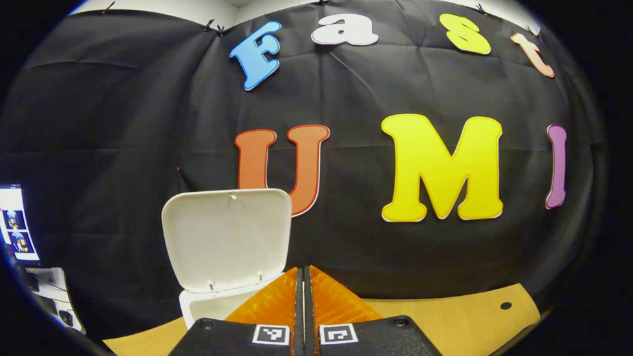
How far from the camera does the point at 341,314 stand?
7.5cm

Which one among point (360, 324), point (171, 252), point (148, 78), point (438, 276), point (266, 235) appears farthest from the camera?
point (148, 78)

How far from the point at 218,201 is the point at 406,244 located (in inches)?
17.91

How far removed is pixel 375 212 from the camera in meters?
0.500

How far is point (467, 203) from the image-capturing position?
420mm

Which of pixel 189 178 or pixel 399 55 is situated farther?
pixel 189 178

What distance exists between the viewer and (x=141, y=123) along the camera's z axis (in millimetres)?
539

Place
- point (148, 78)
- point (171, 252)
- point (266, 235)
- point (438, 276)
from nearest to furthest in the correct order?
point (171, 252) < point (266, 235) < point (438, 276) < point (148, 78)

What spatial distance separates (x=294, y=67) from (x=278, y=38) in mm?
209

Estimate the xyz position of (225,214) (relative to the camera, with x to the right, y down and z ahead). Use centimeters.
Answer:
(-12.1, 5.5, 25.2)

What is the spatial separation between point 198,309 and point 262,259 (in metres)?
0.145

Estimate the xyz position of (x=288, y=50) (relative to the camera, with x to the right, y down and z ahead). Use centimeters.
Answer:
(-9.1, -51.1, 59.7)

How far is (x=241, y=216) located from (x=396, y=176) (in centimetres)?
37.6

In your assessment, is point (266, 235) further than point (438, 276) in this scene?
No

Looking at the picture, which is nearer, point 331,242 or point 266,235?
point 266,235

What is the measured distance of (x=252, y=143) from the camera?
0.611 meters

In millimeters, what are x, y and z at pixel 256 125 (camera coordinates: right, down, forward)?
(-191, -195, 624)

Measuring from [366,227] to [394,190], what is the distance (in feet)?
0.422

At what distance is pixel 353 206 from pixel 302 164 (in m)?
0.186

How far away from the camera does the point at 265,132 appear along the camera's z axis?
1.964 feet

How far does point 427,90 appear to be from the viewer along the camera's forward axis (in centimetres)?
46.2

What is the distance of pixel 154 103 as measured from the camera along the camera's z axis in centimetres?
57.1

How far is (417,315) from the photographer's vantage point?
41.3 centimetres
